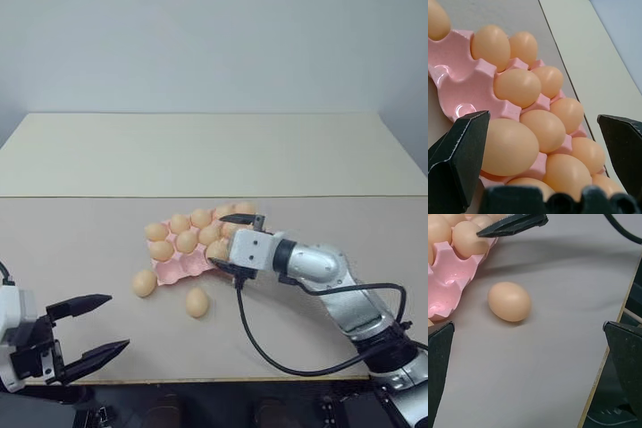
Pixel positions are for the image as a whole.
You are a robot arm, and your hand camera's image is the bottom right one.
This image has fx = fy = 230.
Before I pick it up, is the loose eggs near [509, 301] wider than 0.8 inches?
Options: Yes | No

Yes

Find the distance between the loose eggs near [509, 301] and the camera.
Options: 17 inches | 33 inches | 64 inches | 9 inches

9 inches

